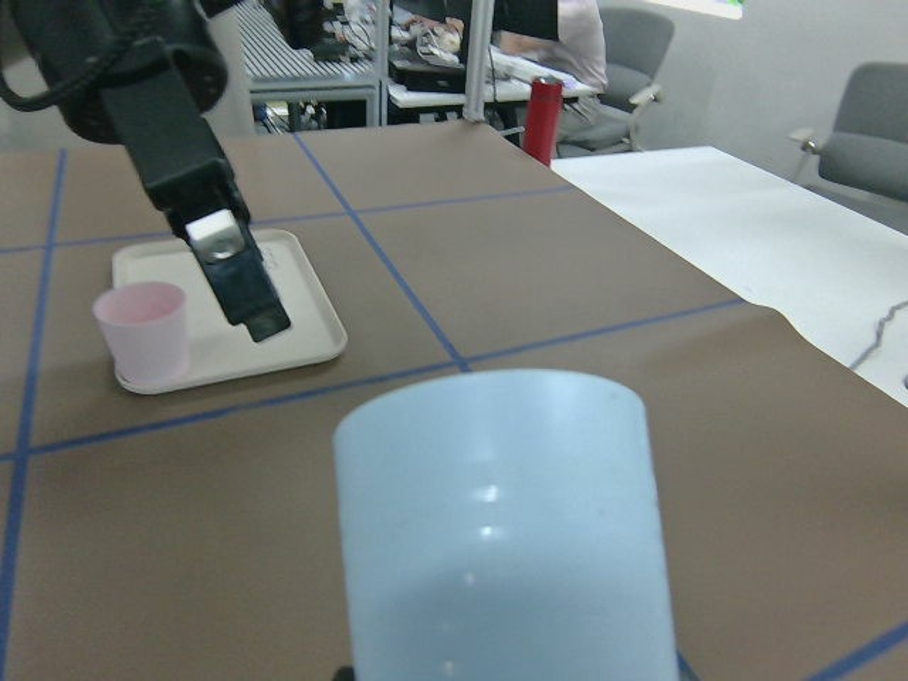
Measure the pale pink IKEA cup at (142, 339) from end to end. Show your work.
Actual size ≈ 8.6 cm
Edge pixels: (137, 282), (146, 384)
Size in the image = √((146 - 137)² + (384 - 282)²) = 102 px
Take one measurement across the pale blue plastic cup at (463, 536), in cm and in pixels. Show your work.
Actual size ≈ 7.0 cm
Edge pixels: (344, 547), (659, 519)
Size in the image = √((659 - 344)² + (547 - 519)²) = 316 px
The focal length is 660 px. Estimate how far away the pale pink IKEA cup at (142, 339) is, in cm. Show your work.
Depth = focal length · actual size / size in the image = 660 · 8.6 / 102 = 55.6 cm
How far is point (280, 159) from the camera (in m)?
0.849
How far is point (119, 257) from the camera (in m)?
0.661
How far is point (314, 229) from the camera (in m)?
0.739
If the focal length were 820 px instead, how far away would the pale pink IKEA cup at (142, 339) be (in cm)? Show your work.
Depth = focal length · actual size / size in the image = 820 · 8.6 / 102 = 69.1 cm
